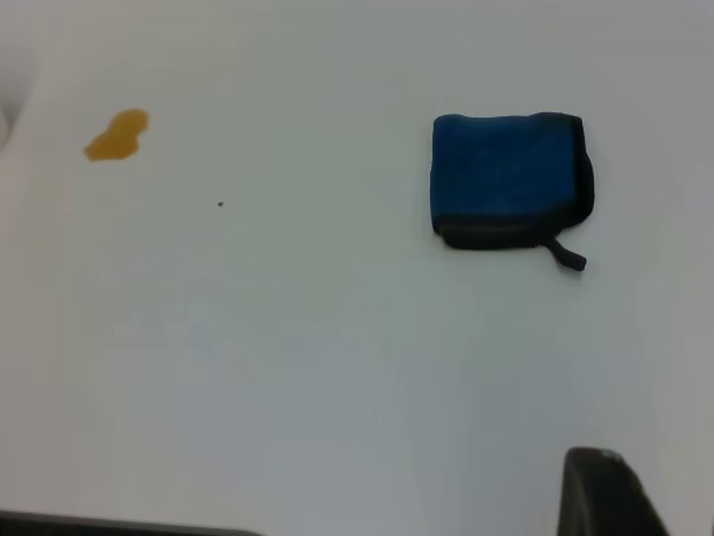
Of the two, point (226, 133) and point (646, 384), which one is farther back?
Point (226, 133), it's more distant.
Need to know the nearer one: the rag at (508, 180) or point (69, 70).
Should be the rag at (508, 180).
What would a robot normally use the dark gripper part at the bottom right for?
Grasping and holding objects
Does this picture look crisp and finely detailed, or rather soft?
It looks rather soft, with little fine detail visible.
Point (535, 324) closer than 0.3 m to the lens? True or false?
False.
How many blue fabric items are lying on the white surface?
Just one
